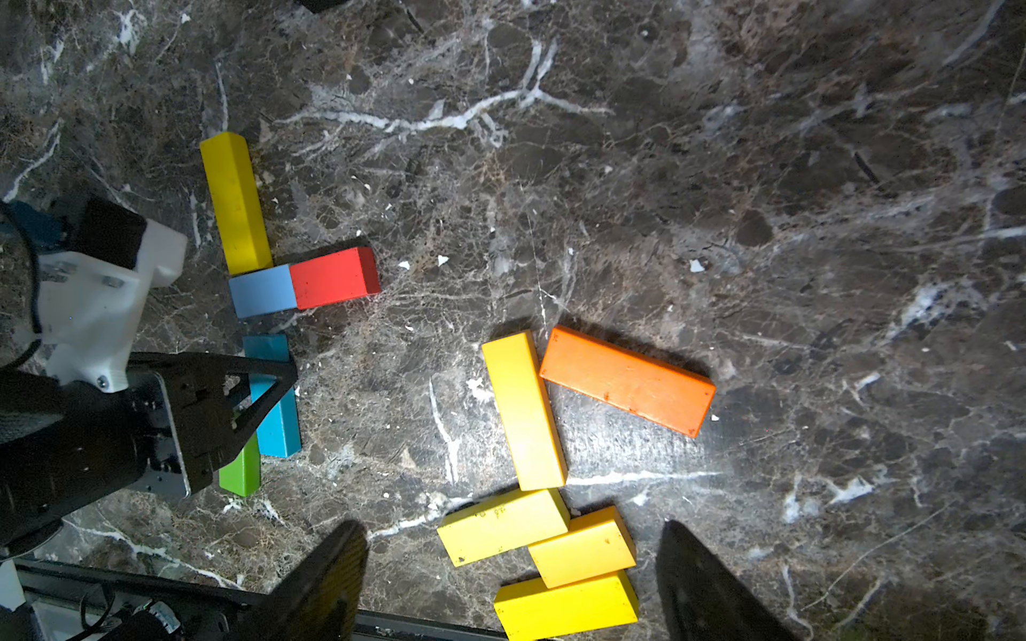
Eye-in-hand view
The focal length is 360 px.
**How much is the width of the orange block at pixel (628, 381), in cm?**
3.0 centimeters

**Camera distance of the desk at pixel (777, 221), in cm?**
17.5 centimeters

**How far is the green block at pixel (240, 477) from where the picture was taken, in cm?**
29.2 centimeters

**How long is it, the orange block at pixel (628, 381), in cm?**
8.8 centimeters

